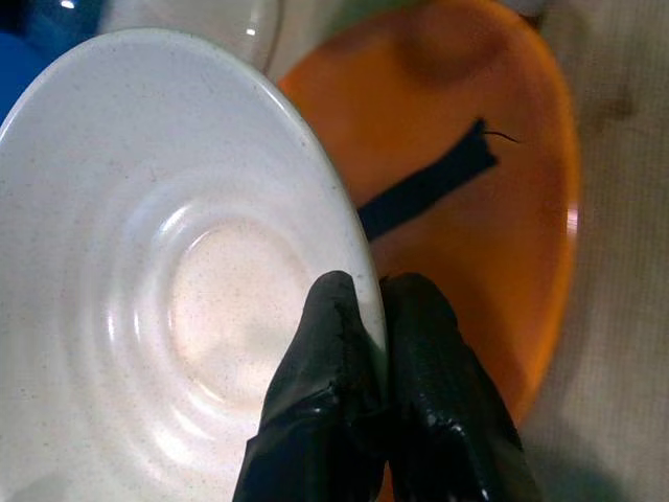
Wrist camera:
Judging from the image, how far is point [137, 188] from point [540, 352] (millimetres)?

Measured point to point, point [137, 188] and point [540, 352] are 139 millimetres apart.

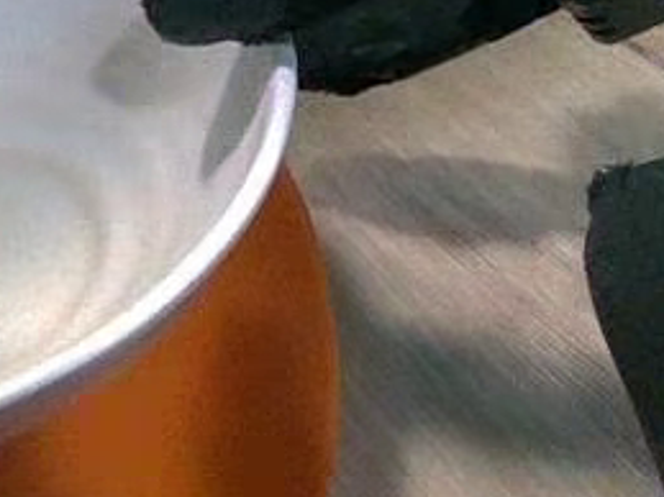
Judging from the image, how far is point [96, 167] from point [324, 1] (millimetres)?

Measured point to point, point [96, 167] and point [324, 1] are 77 millimetres apart.

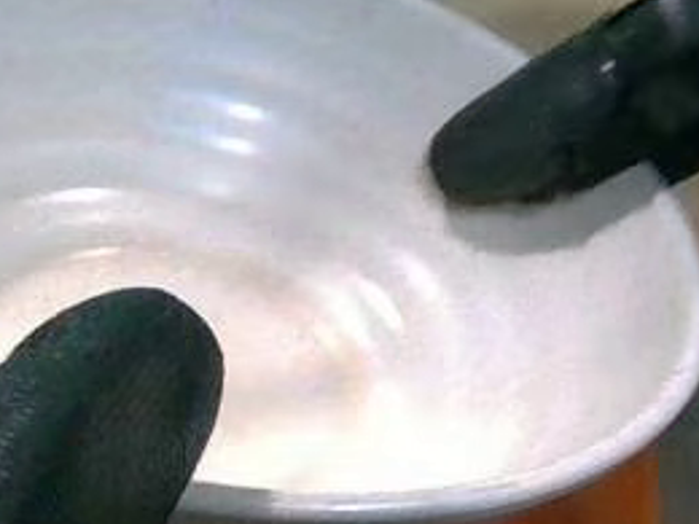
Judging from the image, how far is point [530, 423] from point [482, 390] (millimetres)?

Measured point to point, point [530, 423] and point [482, 390] are 16 millimetres apart.

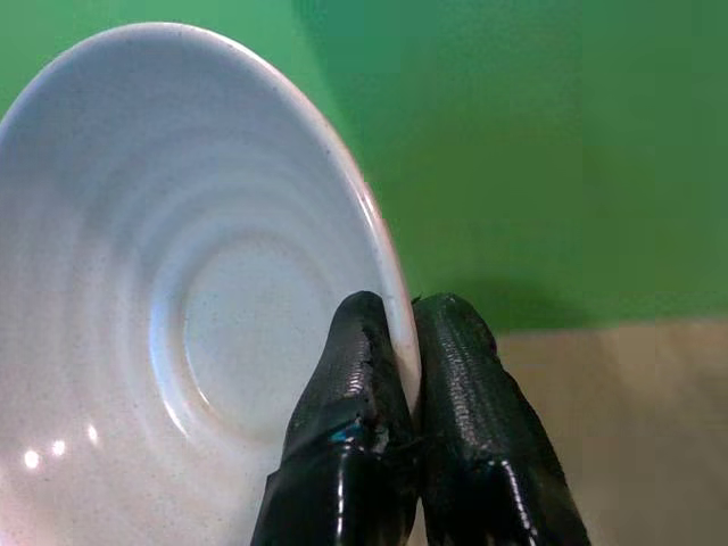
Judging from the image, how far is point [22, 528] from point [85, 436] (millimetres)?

Measured point to point, point [22, 528] and point [85, 436] are 29 millimetres apart.

